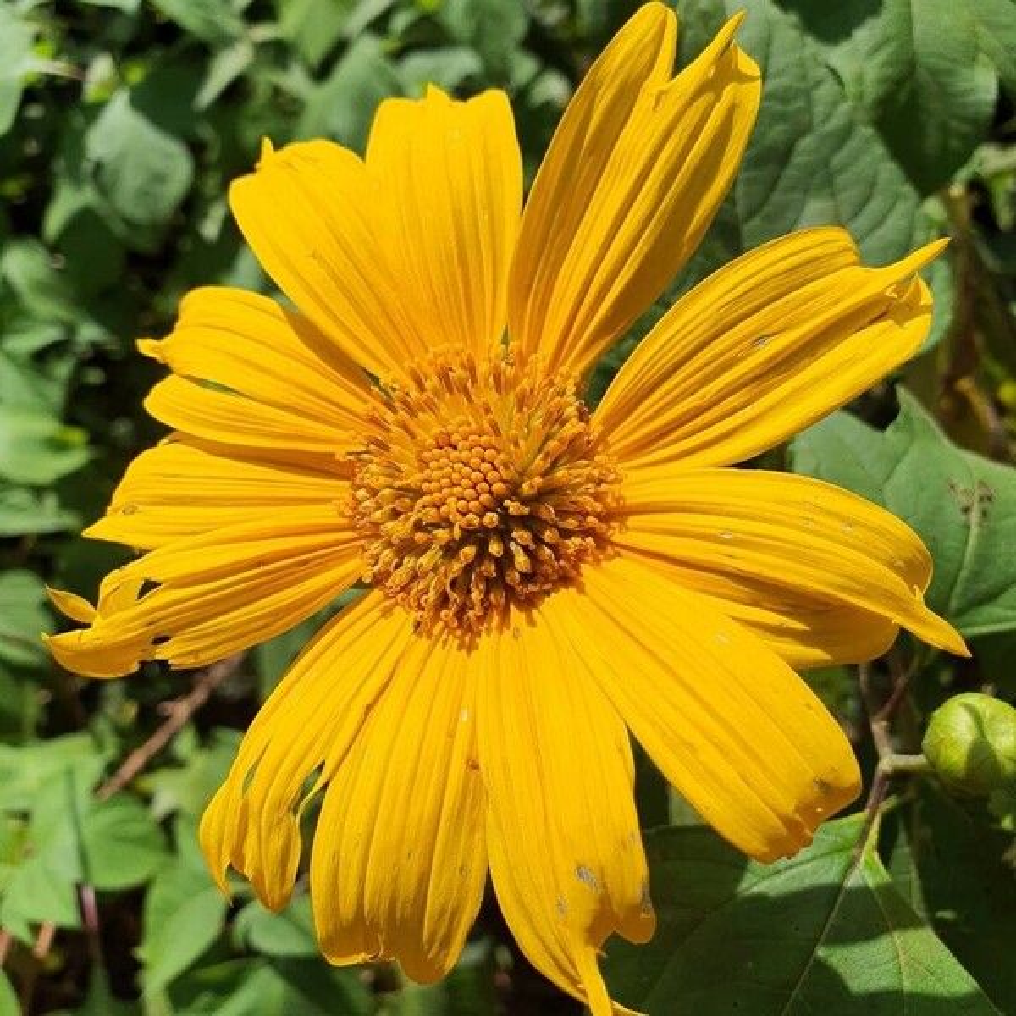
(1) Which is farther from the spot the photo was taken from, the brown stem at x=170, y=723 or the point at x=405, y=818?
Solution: Farther: the brown stem at x=170, y=723
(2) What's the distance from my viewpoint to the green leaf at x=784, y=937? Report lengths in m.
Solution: 0.230 m.
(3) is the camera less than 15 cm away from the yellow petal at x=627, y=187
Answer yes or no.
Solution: no
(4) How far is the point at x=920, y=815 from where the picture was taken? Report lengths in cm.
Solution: Its depth is about 25.8 cm.
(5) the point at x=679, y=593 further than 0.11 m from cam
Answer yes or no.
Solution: yes
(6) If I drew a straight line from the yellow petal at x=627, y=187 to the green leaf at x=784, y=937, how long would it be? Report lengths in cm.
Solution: Estimated: 8.9 cm.
